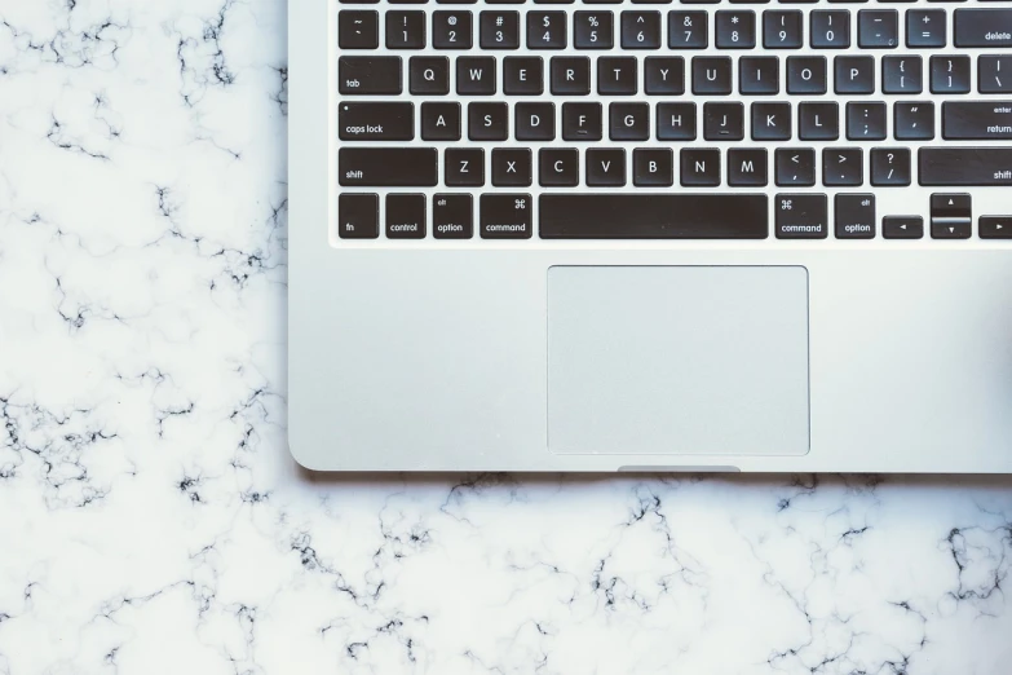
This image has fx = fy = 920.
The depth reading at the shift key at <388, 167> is 372mm.
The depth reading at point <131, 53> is 406mm.
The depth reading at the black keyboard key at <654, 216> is 372mm.
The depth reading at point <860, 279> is 371mm.
